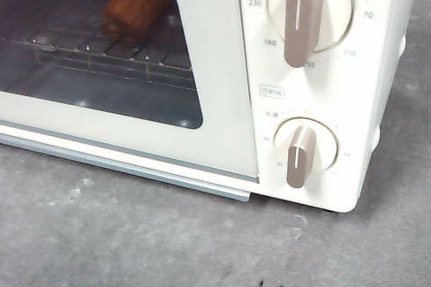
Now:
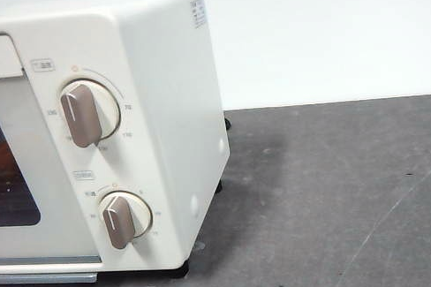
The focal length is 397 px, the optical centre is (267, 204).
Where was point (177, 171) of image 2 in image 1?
[380, 100]
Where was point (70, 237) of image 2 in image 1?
[229, 150]
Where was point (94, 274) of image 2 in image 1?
[247, 193]
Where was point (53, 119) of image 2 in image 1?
[254, 12]
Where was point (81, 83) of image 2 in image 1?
out of view
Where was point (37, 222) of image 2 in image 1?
[197, 127]
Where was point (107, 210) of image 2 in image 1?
[295, 146]
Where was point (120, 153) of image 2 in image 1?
[329, 74]
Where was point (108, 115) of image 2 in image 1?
[334, 20]
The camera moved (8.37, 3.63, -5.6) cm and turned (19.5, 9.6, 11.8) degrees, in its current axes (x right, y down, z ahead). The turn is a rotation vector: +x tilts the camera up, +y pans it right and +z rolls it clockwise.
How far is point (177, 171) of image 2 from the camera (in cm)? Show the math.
Match in image 1: (380, 100)
Lens distortion: small
Without the rotation = (380, 100) rotated by (-19.5, -9.6, -11.8) degrees = (299, 225)
Shift in x = 299 - 177 = 122 px
Pixels from centre = 299 - 267 = 32 px
Depth = (focal length × move right - pixels from centre × move ahead) / shift = (397 × 8.37 - 32 × (-5.6)) / 122 = (3322.89 - (-179.2)) / 122 = 3502.09 / 122 = 28.7 cm
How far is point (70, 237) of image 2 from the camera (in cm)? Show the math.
Match in image 1: (229, 150)
Lens distortion: small
Without the rotation = (229, 150) rotated by (-19.5, -9.6, -11.8) degrees = (162, 303)
Shift in x = 162 - 70 = 92 px
Pixels from centre = 162 - 267 = -105 px
Depth = (focal length × move right - pixels from centre × move ahead) / shift = (397 × 8.37 - (-105) × (-5.6)) / 92 = (3322.89 - 588) / 92 = 2734.89 / 92 = 29.7 cm
